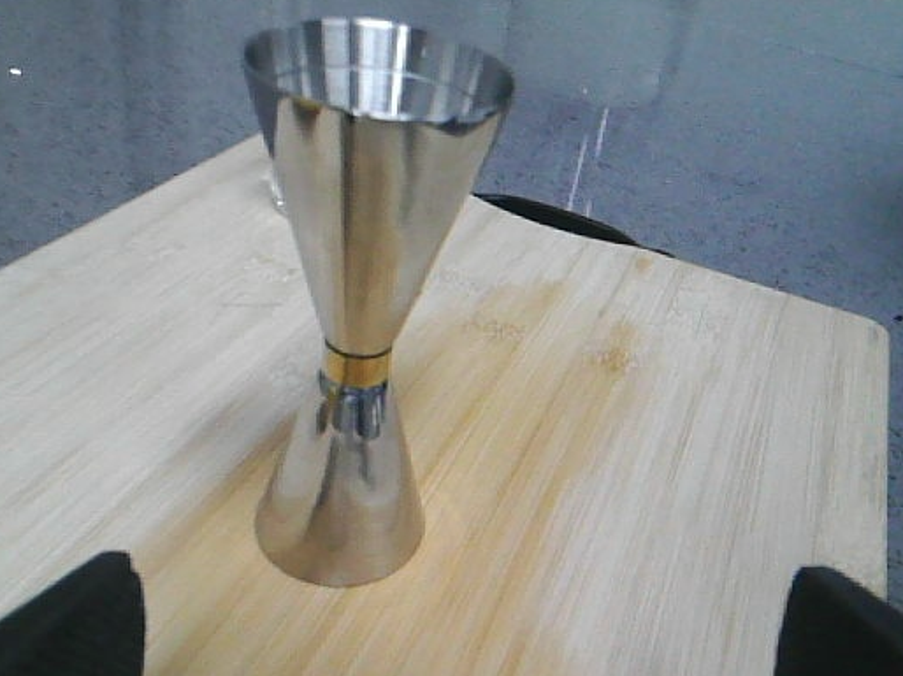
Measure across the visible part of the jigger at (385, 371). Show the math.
Actual size ≈ 12.1 cm
Opposite edges: (377, 20), (390, 572)
Apparent size = √((390 - 377)² + (572 - 20)²) = 552 px
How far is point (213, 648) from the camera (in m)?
0.18
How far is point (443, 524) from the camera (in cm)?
22.4
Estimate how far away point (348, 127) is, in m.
0.13
